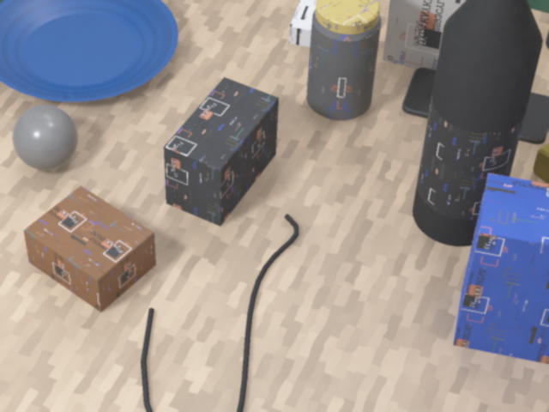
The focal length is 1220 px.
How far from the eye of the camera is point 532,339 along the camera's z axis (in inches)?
43.46

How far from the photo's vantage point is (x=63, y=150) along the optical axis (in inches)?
48.73

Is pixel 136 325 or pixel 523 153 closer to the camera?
pixel 136 325

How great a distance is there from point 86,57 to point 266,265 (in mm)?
370

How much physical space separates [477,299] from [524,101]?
0.184 metres

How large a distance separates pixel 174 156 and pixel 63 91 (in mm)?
219

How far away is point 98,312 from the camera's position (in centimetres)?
114.8

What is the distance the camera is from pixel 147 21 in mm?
1428

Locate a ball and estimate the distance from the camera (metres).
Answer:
(45, 137), 1.225 metres

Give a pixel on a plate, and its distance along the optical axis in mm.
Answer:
[83,46], 1405 mm

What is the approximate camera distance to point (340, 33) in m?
1.253

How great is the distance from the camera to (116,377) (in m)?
1.098

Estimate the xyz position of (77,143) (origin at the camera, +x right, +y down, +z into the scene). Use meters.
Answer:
(-0.203, -0.064, 1.262)

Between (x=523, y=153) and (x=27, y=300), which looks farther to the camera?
(x=523, y=153)

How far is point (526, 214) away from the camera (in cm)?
103.6

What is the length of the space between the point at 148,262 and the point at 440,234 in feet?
0.950

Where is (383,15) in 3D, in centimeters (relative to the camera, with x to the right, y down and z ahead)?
(13.2, -22.8, 147.0)

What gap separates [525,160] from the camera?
1308mm

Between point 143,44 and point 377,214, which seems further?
point 143,44
